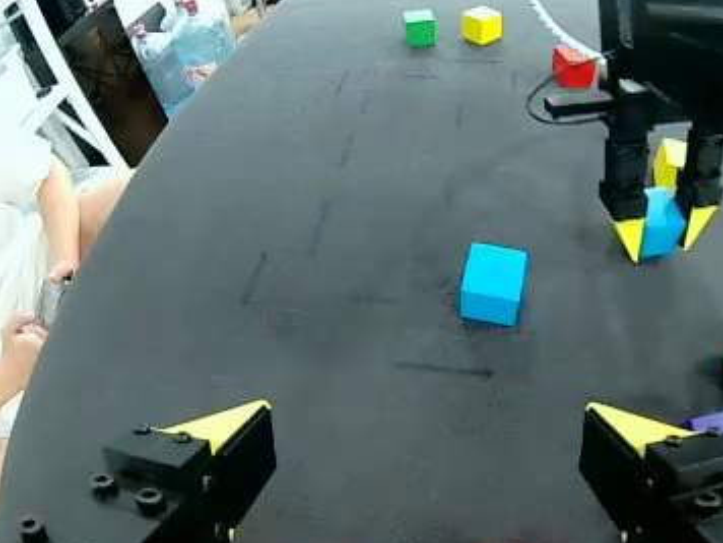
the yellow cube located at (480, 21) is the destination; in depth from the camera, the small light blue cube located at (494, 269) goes farther
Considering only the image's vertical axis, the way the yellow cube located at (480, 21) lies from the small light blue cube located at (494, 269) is up.
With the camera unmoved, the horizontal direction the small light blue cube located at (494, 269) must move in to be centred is left.
